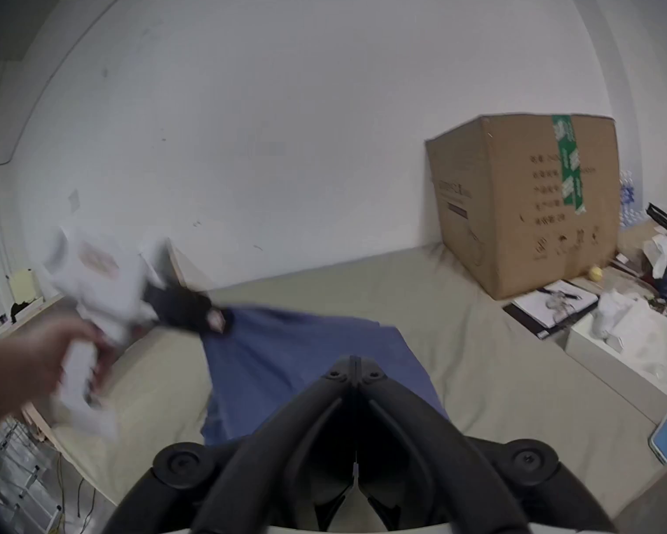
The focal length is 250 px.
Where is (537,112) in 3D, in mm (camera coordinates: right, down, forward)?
(1047, -797, 821)

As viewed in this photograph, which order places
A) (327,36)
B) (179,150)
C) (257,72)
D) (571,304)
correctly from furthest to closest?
(179,150) > (257,72) > (327,36) > (571,304)

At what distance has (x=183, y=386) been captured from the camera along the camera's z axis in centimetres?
58.0

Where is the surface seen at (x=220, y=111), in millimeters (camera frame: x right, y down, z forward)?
(-594, -777, 1031)

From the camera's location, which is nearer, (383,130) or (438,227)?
(383,130)

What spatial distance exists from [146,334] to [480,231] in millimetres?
1449

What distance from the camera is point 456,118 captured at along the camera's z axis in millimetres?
930

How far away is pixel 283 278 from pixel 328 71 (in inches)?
40.31

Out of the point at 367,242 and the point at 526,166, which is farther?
the point at 367,242

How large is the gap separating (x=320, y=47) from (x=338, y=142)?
508 millimetres

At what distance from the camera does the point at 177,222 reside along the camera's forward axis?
1273mm

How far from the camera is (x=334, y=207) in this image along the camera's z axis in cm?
115.5

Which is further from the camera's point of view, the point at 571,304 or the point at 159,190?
the point at 159,190

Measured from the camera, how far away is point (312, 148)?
3.501 ft

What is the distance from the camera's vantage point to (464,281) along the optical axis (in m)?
0.736

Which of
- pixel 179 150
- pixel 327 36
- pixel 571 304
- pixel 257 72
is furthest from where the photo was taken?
pixel 179 150

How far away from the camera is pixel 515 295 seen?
1.882 ft

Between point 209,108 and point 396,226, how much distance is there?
115.0 cm

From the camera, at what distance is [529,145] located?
42.7 cm

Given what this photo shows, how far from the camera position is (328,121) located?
101.4cm

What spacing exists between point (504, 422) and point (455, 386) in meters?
0.121

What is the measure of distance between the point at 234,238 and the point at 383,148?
877 mm

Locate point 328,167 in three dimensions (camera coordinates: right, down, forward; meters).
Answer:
(-0.029, -0.456, 1.092)
